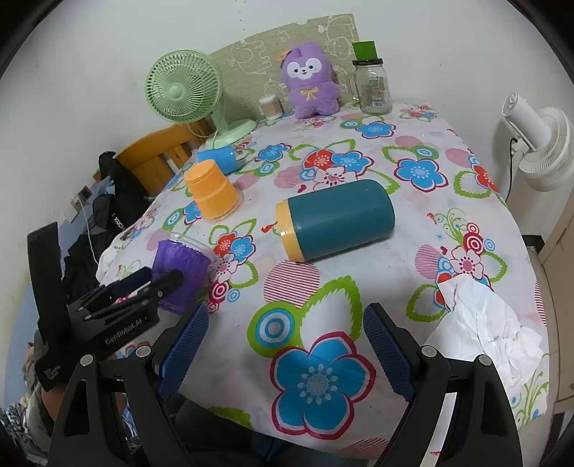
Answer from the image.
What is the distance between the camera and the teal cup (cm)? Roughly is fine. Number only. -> 19
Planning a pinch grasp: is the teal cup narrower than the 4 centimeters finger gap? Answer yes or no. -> no
